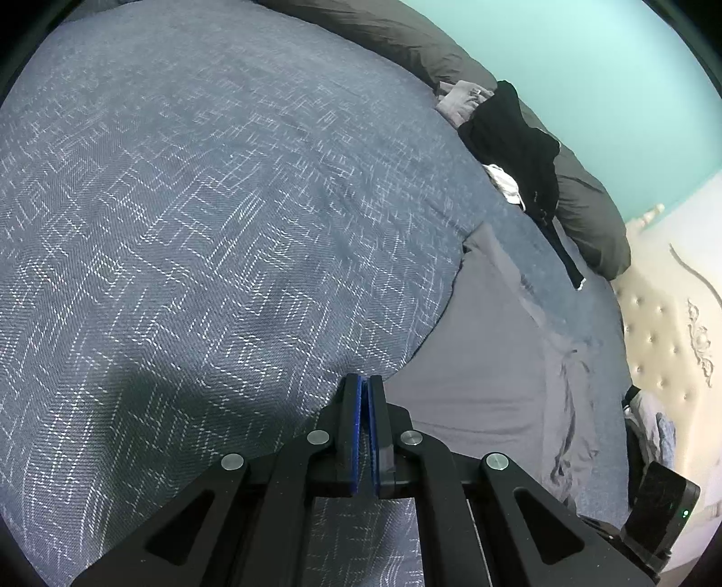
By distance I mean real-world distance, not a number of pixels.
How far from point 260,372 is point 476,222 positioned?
284 mm

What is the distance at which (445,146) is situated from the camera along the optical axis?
1.210 feet

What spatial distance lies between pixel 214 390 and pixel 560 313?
488 millimetres

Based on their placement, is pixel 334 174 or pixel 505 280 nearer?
pixel 334 174

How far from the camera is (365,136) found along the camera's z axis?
232 mm

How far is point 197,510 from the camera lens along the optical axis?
0.166 ft

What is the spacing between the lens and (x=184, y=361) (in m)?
0.090

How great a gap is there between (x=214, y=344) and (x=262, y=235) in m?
0.058

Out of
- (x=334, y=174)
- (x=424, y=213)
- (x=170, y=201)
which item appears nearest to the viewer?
(x=170, y=201)

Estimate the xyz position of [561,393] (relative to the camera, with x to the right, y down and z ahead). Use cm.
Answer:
(24.1, 9.8, 27.0)

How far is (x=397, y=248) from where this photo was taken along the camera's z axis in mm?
181

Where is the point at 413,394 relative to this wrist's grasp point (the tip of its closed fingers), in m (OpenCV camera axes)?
(0.028, 0.009, 0.017)

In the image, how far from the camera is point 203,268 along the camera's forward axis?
4.10 inches

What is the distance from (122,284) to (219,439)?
0.072 m

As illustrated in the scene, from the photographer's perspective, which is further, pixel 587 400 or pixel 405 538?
pixel 587 400

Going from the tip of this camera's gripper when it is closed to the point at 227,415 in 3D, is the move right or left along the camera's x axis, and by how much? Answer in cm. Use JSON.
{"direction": "left", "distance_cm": 5.1}

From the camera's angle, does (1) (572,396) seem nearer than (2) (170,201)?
No

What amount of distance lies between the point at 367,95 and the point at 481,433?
405mm

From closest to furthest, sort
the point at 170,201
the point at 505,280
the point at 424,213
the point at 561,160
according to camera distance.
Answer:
the point at 170,201
the point at 424,213
the point at 505,280
the point at 561,160

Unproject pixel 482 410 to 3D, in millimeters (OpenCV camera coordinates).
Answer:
(84, 68, 176)

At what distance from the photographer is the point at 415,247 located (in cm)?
19.4

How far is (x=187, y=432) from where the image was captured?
0.081 m

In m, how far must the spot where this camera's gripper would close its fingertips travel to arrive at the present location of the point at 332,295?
0.046

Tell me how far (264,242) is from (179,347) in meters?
0.063

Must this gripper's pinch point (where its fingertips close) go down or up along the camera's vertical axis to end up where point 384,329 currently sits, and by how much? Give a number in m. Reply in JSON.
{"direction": "up", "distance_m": 0.026}

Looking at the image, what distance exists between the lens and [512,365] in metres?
0.220

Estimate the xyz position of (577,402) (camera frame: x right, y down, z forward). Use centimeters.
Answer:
(31.2, 13.0, 30.6)
